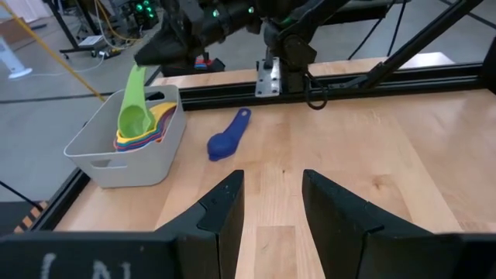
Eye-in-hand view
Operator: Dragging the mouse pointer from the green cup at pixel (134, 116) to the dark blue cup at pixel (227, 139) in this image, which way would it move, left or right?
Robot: right
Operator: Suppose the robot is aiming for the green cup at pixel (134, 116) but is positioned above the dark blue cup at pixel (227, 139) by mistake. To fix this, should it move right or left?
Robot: left
